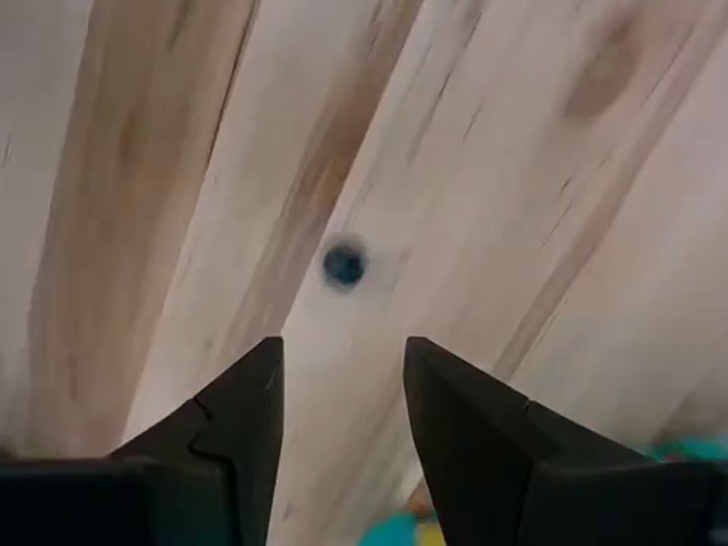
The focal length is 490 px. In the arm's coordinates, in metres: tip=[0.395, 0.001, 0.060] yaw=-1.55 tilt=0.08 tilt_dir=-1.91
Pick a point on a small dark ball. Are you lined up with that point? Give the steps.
Small dark ball: pixel (343, 264)
Going straight down, the gripper lands at: (322, 258)
Gap right in the picture ≈ 0.008 m
Gap up in the picture ≈ -0.002 m
Picture right, in the arm's axes = (cos(yaw), sin(yaw)) = (cos(-1.55), sin(-1.55)) = (0.021, -1.000)
Picture up, in the arm's axes = (-sin(yaw), cos(yaw)) = (1.000, 0.021)
Move = gap right × picture right + gap up × picture up = 0.008 × (0.021, -1.000) + (-0.002) × (1.000, 0.021) = (-0.002, -0.008) m
New position = tip + move = (0.395, 0.001) + (-0.002, -0.008) = (0.393, -0.007) m
Length of the move = √((-0.002)² + (-0.008)²) = 0.008 m
Lined up (within 0.02 m)? 0.008 < 0.02, so yes
